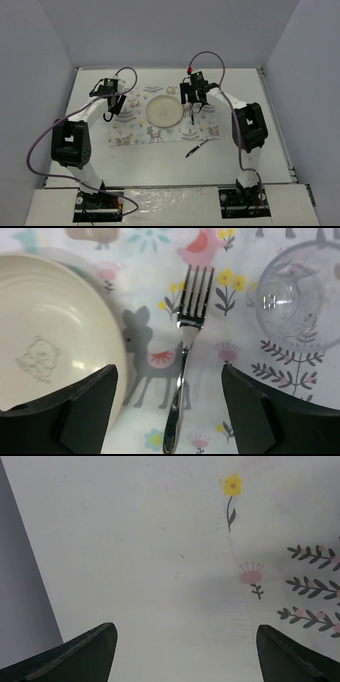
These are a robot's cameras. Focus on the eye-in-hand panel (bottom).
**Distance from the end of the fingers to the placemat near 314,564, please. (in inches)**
Around 3.8 in, I'd say.

